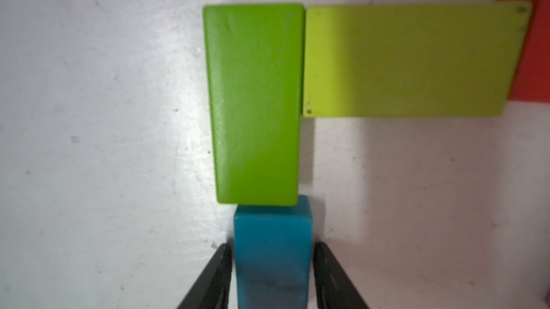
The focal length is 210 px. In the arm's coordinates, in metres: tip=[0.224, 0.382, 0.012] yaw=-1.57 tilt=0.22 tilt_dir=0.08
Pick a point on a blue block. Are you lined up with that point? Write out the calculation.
Blue block: at (272, 224)
Spot straight below the gripper: (277, 254)
Error right in the image: about -0.001 m
Error up in the image: about 0.024 m
Image right, in the arm's axes = (cos(yaw), sin(yaw)) = (cos(-1.57), sin(-1.57)) = (0.001, -1.000)
Image up, in the arm's axes = (-sin(yaw), cos(yaw)) = (1.000, 0.001)
Move = error right * image right + error up * image up = -0.001 * (0.001, -1.000) + 0.024 * (1.000, 0.001) = (0.024, 0.001) m
Target = tip + move = (0.224, 0.382) + (0.024, 0.001) = (0.248, 0.383) m
Distance to move = sqrt(0.024^2 + 0.001^2) = 0.024 m
Lined up (within 0.02 m)? 0.024 >= 0.02, so no
